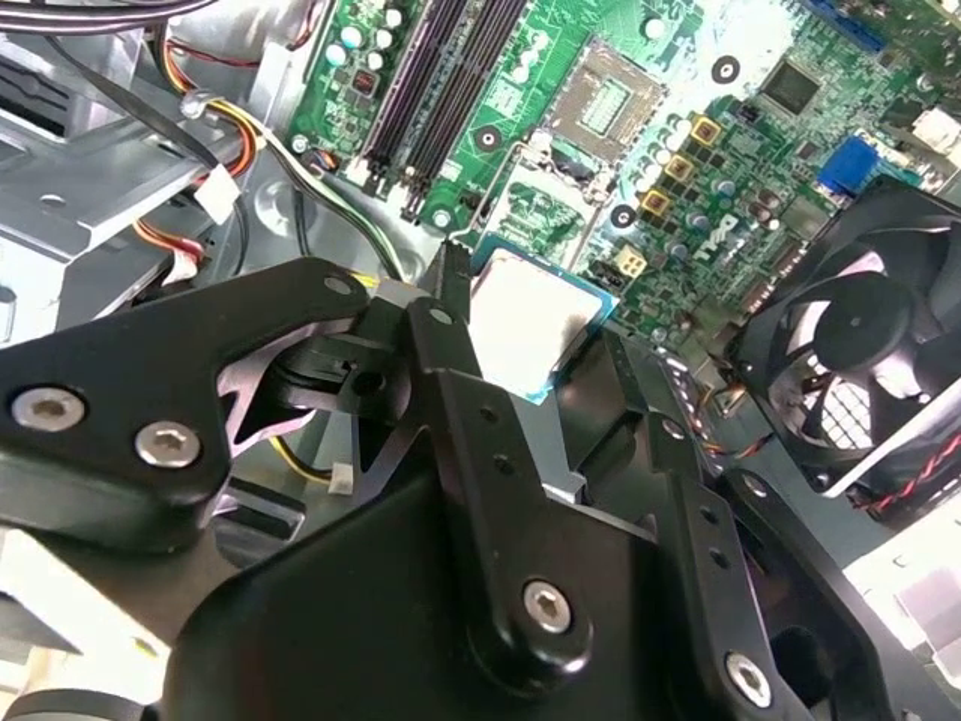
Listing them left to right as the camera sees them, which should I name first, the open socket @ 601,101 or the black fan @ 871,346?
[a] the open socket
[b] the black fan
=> a
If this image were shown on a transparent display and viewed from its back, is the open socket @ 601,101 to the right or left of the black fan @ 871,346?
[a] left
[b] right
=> b
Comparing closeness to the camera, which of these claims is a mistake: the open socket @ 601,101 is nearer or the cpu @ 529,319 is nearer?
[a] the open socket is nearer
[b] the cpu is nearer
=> a
